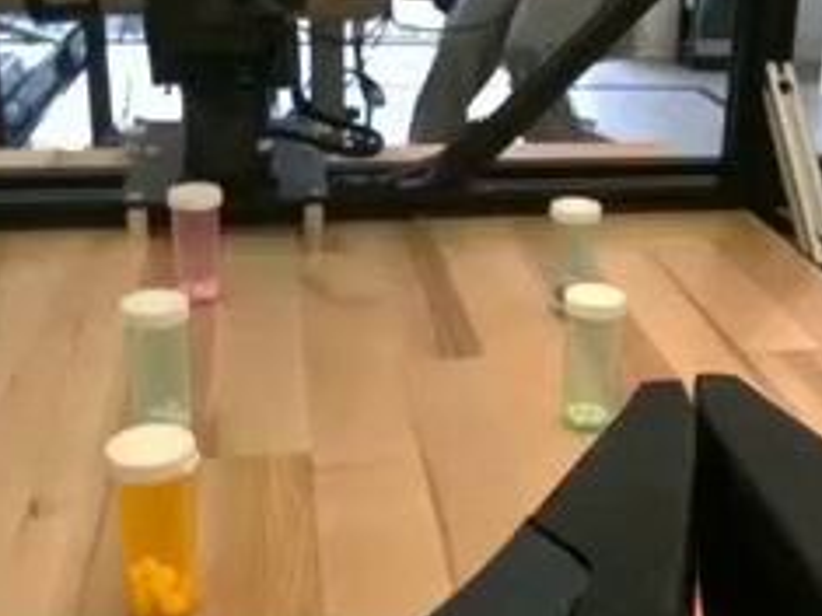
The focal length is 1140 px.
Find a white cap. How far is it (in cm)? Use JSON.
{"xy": [155, 449], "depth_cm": 35.0}
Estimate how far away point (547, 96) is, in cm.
76.1
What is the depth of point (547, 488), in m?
0.46
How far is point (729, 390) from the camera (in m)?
0.10
